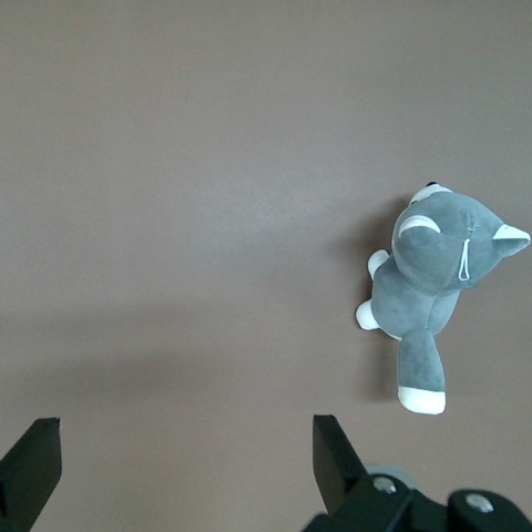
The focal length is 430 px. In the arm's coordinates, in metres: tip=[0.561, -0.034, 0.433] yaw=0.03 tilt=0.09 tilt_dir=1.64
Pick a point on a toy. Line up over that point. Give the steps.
Toy: at (450, 241)
Going straight down, the gripper lands at: (206, 302)
Gap right in the image ≈ 0.261 m
Gap up in the image ≈ 0.077 m
Image right, in the arm's axes = (cos(yaw), sin(yaw)) = (cos(0.03), sin(0.03)) = (1.000, 0.030)
Image up, in the arm's axes = (-sin(yaw), cos(yaw)) = (-0.030, 1.000)
Move = gap right · image right + gap up · image up = 0.261 · (1.000, 0.030) + 0.077 · (-0.030, 1.000) = (0.259, 0.085) m
Target = tip + move = (0.561, -0.034) + (0.259, 0.085) = (0.820, 0.051) m
Length of the move = √(0.259² + 0.085²) = 0.273 m
Lined up before the move (within 0.02 m)? 0.273 ≥ 0.02, so no
